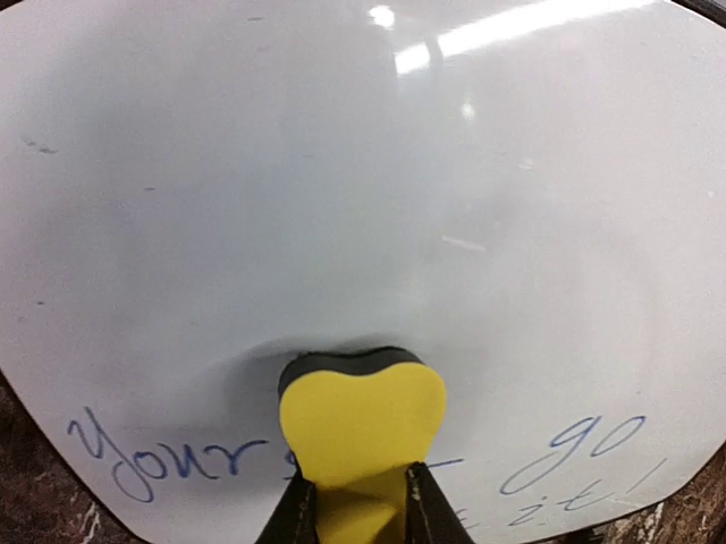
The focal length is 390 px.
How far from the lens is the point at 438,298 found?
92 mm

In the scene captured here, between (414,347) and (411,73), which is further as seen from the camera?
(414,347)

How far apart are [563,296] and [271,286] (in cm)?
7.5

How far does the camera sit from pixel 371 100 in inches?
2.70

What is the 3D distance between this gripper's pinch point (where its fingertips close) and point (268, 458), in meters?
0.05

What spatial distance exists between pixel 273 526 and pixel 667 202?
0.12 m

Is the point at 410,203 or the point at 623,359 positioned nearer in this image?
the point at 410,203

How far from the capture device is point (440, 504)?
6.9 cm

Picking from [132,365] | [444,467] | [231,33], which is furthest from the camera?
[444,467]

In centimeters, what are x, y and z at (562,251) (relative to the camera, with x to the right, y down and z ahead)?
(5.1, -0.6, 8.6)

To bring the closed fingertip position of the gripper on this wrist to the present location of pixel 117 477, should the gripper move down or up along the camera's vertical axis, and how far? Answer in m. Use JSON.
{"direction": "down", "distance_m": 0.038}

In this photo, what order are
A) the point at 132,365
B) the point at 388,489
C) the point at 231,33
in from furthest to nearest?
1. the point at 132,365
2. the point at 388,489
3. the point at 231,33

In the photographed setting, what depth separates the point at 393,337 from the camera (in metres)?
0.10

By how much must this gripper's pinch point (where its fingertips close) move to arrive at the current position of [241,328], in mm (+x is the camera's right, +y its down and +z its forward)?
(-31, -40, 4)

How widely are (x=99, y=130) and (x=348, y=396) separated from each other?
0.08m

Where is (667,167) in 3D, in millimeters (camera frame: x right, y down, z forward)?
(81, -28, 75)

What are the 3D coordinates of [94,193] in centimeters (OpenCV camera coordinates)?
(-6.0, -1.9, 7.6)

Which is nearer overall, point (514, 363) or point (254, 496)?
point (514, 363)

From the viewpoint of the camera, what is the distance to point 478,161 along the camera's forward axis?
0.07 meters

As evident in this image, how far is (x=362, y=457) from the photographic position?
0.268ft

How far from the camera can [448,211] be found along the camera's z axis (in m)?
0.08

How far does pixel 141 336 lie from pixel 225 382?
0.03 m

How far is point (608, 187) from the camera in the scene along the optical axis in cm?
7.8

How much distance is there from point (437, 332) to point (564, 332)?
1.56 inches

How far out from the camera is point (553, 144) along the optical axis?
0.07m

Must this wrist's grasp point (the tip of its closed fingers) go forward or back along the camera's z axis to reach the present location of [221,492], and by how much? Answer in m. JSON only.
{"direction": "forward", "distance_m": 0.048}

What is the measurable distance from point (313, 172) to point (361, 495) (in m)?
0.07
